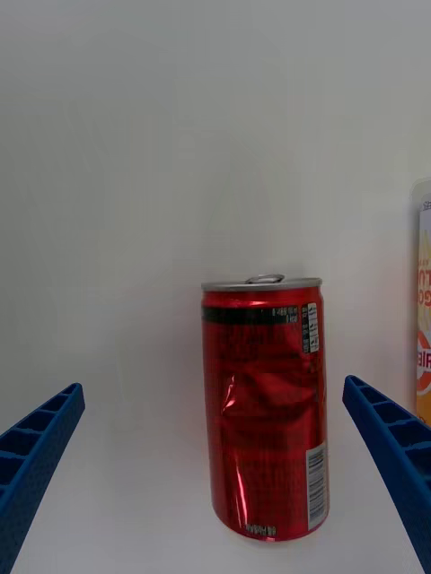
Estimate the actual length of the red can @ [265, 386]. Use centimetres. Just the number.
11.4
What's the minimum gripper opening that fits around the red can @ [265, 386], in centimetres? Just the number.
4.8
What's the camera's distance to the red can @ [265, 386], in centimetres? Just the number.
13.1
